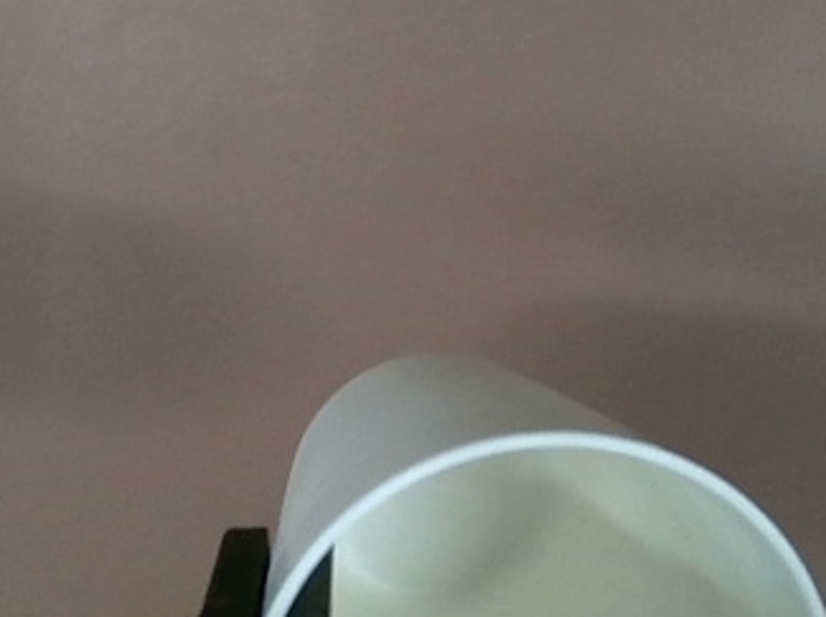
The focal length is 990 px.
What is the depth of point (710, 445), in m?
0.33
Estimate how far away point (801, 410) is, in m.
0.33
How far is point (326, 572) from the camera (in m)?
0.15
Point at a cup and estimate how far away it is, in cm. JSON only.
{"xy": [494, 524], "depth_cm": 21.0}
